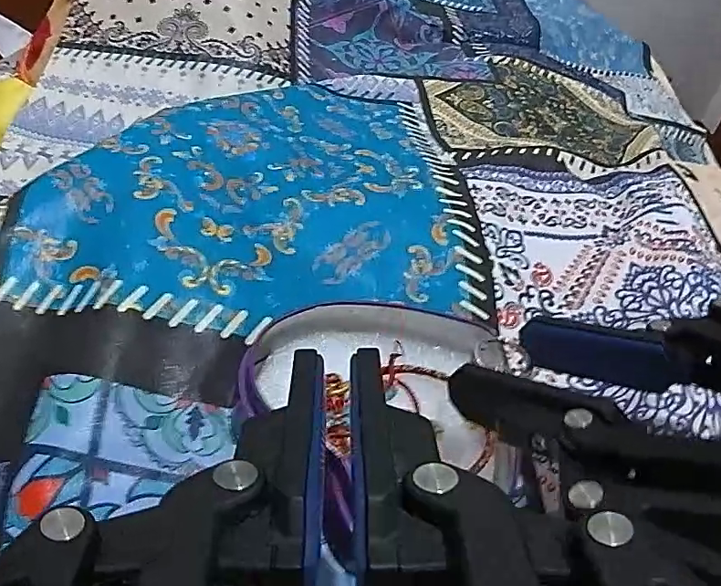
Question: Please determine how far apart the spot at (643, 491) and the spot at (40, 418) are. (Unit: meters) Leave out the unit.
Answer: 0.182

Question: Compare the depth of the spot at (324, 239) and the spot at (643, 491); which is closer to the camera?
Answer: spot at (643, 491)

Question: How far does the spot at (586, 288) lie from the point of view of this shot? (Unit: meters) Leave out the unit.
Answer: 0.281

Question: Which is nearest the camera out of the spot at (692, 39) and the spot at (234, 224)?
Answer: spot at (234, 224)

